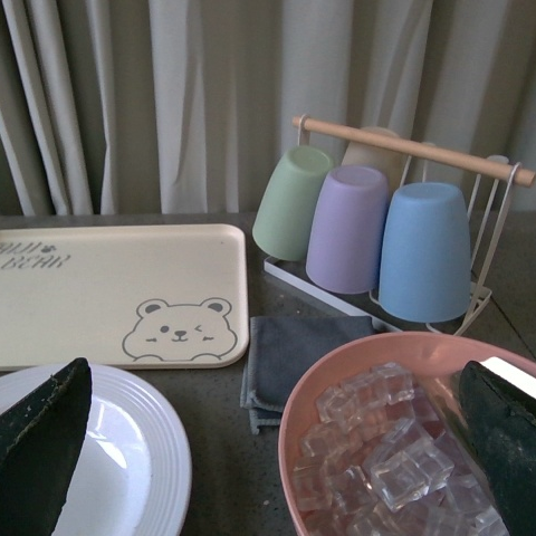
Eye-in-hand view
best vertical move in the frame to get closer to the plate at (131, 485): down
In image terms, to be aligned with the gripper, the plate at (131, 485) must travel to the right.
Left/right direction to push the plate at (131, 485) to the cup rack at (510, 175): right.
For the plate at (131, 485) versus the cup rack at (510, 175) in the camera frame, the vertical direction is down.
